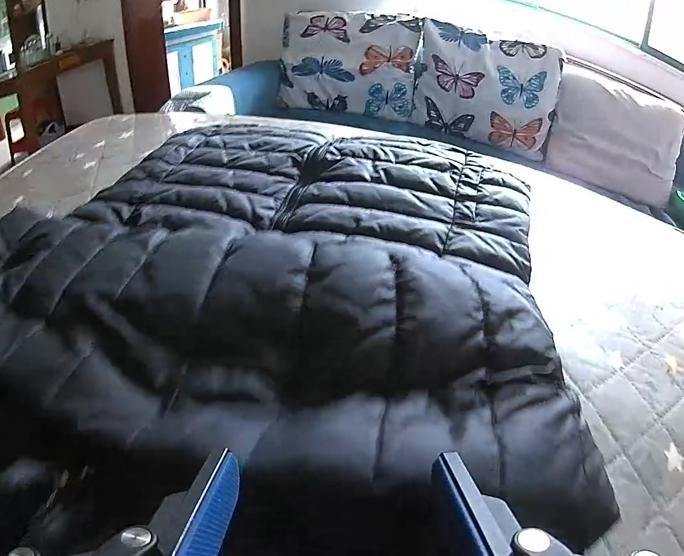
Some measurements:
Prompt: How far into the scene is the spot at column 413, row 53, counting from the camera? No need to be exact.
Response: Roughly 147 centimeters from the viewpoint.

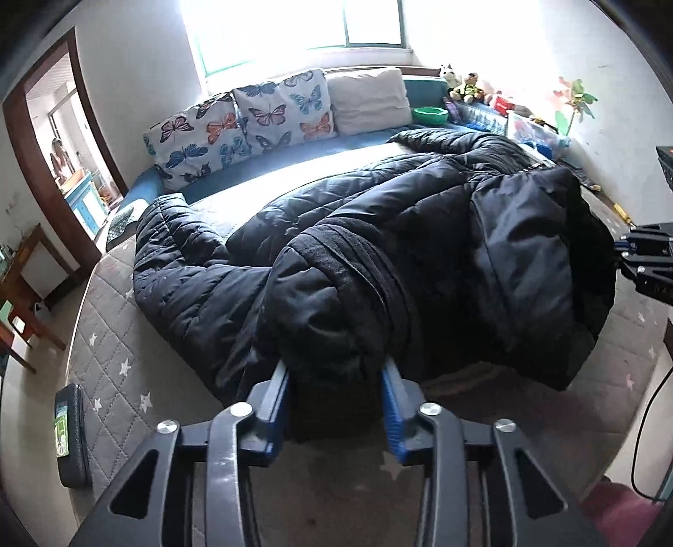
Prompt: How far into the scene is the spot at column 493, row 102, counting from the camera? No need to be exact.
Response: Roughly 123 centimeters from the viewpoint.

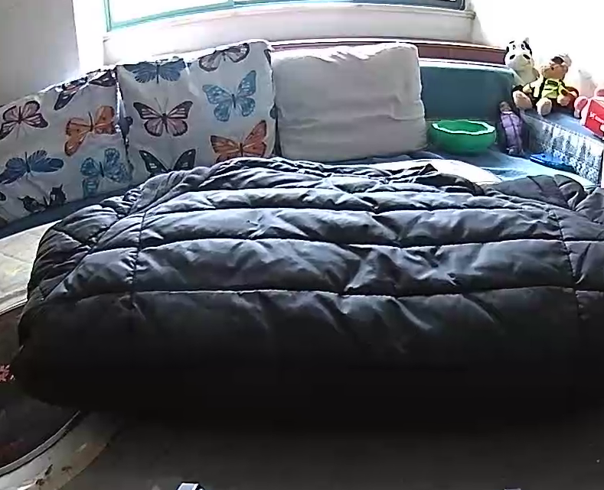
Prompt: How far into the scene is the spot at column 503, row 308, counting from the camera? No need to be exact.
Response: Roughly 22 centimeters from the viewpoint.

